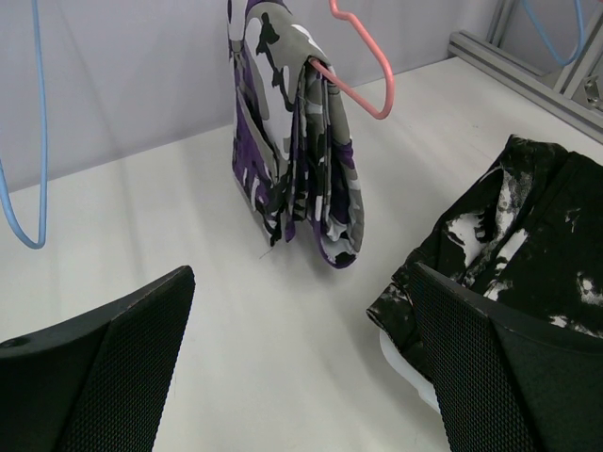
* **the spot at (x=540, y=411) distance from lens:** 0.068 m.
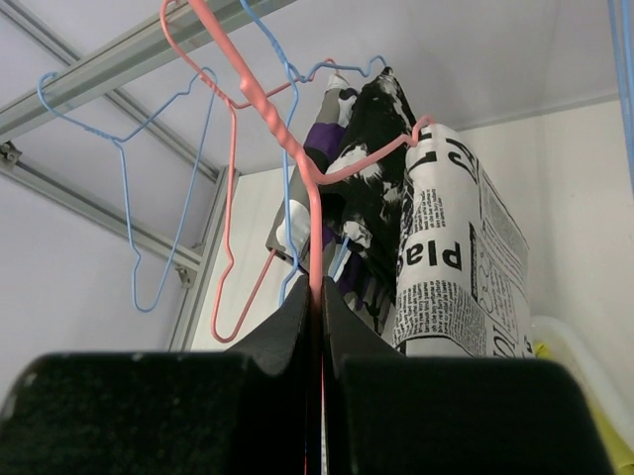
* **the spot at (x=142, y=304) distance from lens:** 0.862 m.
